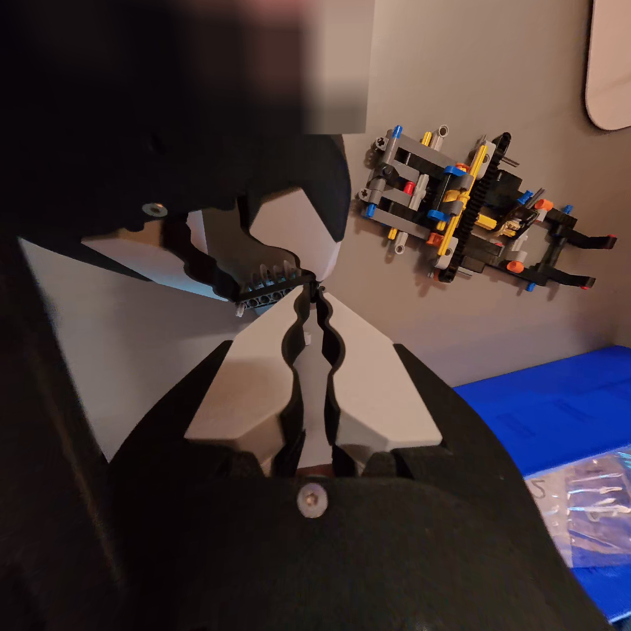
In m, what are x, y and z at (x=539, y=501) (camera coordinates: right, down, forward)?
(0.210, 0.175, 0.250)

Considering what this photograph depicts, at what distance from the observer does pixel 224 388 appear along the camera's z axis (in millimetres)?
76

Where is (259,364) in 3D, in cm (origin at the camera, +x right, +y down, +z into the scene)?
(-1.8, 1.5, 8.5)

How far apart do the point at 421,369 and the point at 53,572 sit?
8.7 cm

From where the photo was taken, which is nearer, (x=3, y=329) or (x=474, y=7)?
(x=3, y=329)

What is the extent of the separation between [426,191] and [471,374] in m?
0.17

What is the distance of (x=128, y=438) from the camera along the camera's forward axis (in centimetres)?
6.3

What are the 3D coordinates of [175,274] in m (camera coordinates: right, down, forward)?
(-0.063, -0.018, 0.119)

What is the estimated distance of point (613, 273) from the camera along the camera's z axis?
248 millimetres

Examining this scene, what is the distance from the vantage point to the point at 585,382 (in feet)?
0.74

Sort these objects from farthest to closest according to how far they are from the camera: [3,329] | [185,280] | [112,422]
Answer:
[112,422], [185,280], [3,329]

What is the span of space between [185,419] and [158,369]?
0.16 m

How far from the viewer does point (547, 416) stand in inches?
7.77

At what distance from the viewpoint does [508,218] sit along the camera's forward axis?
0.20 meters

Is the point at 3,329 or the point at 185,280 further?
the point at 185,280

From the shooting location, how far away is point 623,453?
221 mm

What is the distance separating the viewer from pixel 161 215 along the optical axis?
74mm

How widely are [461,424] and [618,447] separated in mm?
181

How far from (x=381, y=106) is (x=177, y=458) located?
0.22 m

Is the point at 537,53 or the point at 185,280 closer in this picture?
the point at 185,280

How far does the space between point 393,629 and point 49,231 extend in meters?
0.12

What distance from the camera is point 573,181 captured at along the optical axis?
8.39 inches

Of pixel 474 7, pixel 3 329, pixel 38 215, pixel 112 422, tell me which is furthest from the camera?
pixel 112 422
